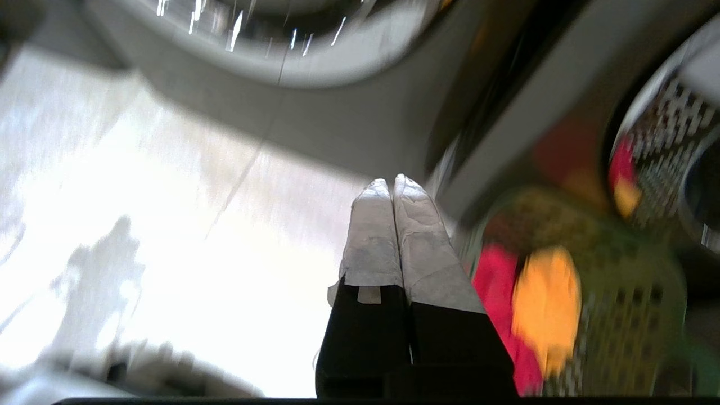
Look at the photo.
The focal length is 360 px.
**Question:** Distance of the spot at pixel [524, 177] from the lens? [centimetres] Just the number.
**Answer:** 50.8

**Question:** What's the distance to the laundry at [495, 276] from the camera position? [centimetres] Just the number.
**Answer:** 63.2

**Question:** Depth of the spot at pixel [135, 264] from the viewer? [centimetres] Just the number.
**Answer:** 74.4

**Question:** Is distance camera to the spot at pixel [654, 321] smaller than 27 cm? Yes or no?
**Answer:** No

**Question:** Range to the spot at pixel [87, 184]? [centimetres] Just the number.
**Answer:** 78.6

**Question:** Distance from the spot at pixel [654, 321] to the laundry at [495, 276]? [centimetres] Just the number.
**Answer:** 22.1

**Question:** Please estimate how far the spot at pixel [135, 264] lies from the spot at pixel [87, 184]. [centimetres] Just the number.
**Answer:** 21.7

